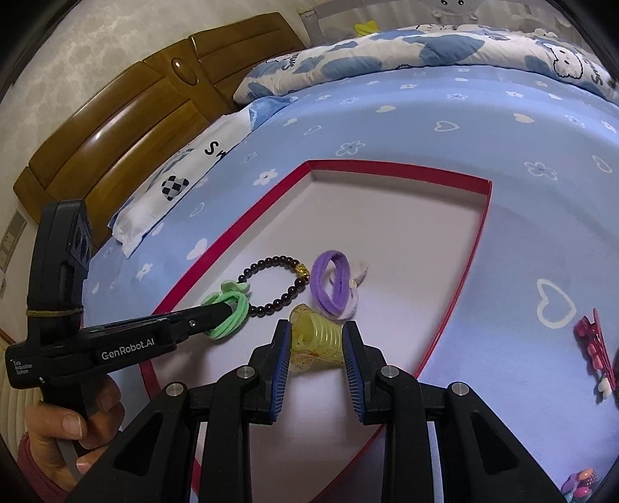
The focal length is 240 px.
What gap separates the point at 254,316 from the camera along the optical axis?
183 millimetres

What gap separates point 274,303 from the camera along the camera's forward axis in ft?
0.583

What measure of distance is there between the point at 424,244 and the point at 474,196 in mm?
64

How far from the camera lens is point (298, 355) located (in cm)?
12.5

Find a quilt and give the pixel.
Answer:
(386, 49)

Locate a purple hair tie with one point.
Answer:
(329,278)

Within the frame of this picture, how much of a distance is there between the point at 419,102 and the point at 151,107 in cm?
98.5

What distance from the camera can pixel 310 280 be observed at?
0.495 ft

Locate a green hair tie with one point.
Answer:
(232, 306)

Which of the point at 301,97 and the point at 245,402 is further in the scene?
the point at 301,97

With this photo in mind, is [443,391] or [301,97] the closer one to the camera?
[443,391]

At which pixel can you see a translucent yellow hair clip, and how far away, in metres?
[313, 332], 0.115 metres

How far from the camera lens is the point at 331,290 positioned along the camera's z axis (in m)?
0.171

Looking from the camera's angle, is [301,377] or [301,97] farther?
[301,97]

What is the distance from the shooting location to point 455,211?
168 millimetres

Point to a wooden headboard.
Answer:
(115, 128)

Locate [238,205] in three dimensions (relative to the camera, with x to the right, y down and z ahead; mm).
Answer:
(-112, -87, 330)

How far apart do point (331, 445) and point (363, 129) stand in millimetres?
391

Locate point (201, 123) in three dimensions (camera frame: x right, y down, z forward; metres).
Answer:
(-0.499, -0.621, 0.829)

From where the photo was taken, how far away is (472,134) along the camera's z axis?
0.219 metres

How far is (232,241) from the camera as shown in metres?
0.241

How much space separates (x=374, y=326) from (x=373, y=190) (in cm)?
14.0

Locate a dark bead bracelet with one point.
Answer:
(271,263)
